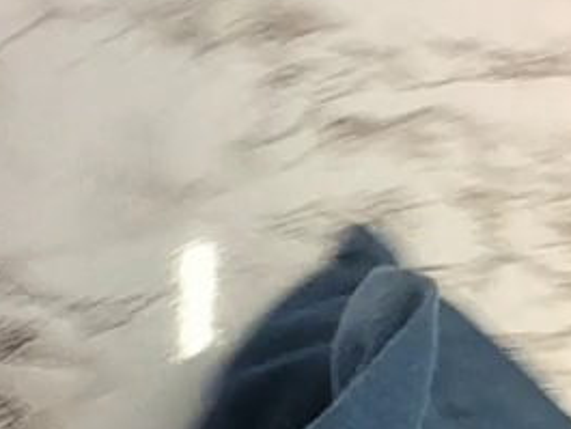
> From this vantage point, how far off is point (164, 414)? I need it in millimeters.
approx. 264 millimeters
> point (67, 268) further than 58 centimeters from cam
no
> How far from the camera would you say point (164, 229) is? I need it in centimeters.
approx. 28.2 centimeters
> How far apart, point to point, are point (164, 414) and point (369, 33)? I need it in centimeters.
approx. 19.1 centimeters
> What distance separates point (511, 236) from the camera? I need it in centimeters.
approx. 32.3 centimeters
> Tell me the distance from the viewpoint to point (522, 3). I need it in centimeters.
approx. 36.0 centimeters
